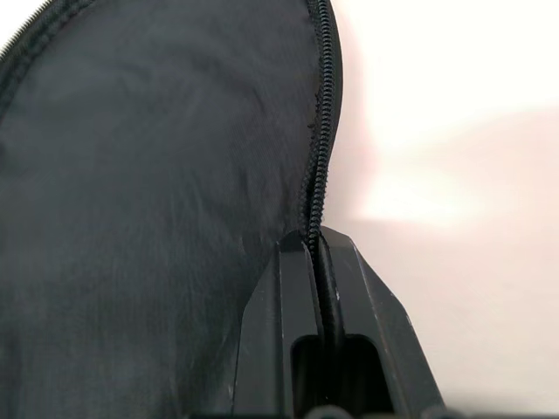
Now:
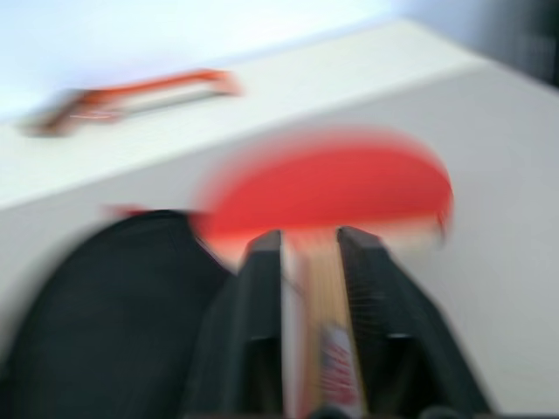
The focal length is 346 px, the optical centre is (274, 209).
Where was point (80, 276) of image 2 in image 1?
[35, 56]
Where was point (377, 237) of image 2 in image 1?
on the gripper
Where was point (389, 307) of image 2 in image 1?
on the gripper
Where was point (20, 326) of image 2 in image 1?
out of view
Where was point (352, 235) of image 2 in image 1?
on the gripper
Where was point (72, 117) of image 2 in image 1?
out of view
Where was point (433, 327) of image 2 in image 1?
on the gripper
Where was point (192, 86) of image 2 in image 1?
out of view
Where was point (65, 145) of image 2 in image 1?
out of view
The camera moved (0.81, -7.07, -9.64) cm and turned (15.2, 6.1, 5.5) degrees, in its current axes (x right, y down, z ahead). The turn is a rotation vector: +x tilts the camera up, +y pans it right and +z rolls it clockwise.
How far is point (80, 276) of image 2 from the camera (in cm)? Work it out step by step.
In image 1: (35, 56)
Lens distortion: small
With the camera's turn undone = (35, 56) rotated by (-15.2, -6.1, -5.5) degrees = (-13, 173)
Shift in y = 173 - 276 = -103 px
Pixels from centre = 173 - 209 = -36 px
Depth = (focal length * move down - pixels from centre * move ahead) / shift = (346 * (-7.07) - (-36) * (-9.64)) / (-103) = (-2446.22 - 347.04) / (-103) = -2793.26 / (-103) = 27.1 cm
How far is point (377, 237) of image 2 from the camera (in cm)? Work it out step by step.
In image 1: it moves with the camera, so can't triangulate
Depth: about 8.6 cm
